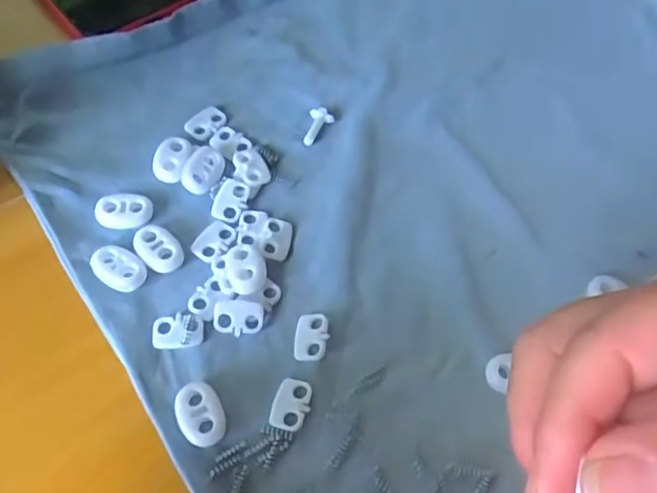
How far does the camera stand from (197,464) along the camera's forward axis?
20.7 centimetres

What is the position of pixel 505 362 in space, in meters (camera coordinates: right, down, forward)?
(0.065, 0.043, 0.227)

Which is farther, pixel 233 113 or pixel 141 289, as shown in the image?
pixel 233 113

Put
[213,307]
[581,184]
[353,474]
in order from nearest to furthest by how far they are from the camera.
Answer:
1. [353,474]
2. [213,307]
3. [581,184]

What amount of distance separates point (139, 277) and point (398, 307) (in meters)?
0.101

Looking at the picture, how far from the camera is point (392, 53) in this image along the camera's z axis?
0.314 metres

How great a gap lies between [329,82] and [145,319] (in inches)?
5.59

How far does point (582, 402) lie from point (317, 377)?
0.337 feet

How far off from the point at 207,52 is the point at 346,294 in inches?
5.85

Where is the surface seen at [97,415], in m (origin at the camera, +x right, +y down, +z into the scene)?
(-0.081, 0.059, 0.217)

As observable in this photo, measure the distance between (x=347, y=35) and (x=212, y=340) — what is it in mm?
177

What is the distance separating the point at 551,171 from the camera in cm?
29.0

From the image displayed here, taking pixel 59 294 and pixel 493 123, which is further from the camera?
pixel 493 123

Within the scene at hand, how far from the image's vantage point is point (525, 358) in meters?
0.167

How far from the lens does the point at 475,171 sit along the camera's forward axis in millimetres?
284

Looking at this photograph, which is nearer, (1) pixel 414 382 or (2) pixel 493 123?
(1) pixel 414 382

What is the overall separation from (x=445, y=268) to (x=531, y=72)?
137 millimetres

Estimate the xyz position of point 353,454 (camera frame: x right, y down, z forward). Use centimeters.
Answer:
(0.8, 7.1, 21.2)

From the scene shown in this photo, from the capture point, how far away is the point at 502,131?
296 millimetres

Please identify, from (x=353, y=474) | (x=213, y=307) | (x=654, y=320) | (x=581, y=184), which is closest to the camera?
(x=654, y=320)

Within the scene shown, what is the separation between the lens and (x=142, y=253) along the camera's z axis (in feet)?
0.799

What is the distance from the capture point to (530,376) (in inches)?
6.49

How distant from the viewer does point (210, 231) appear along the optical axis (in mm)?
254
